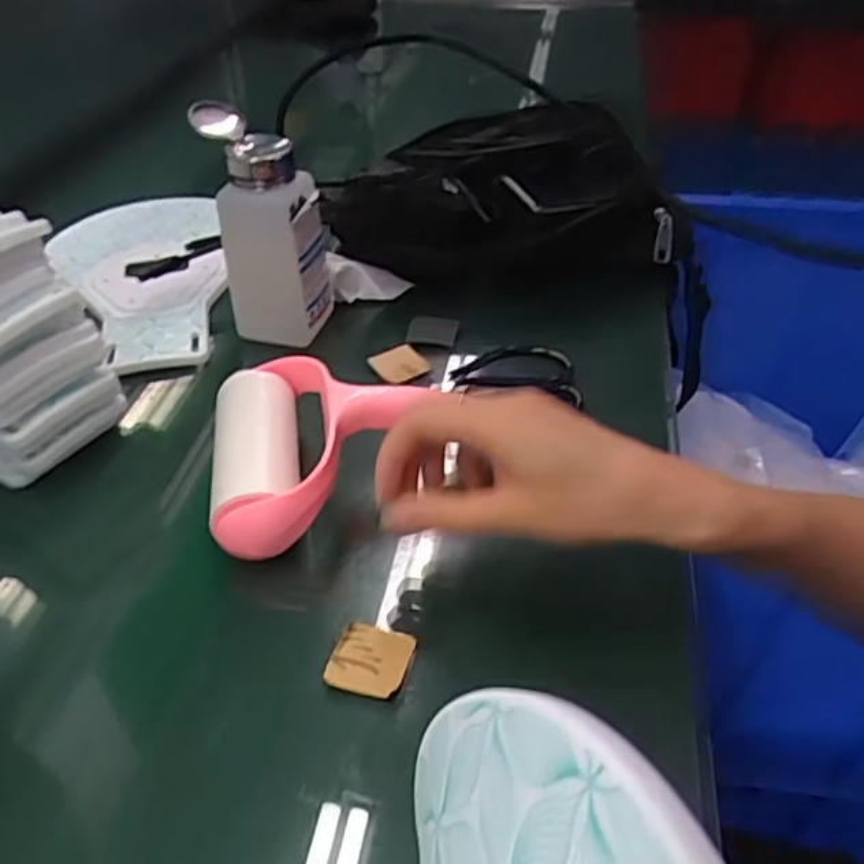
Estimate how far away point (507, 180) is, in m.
0.53
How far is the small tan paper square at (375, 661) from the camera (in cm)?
33.3
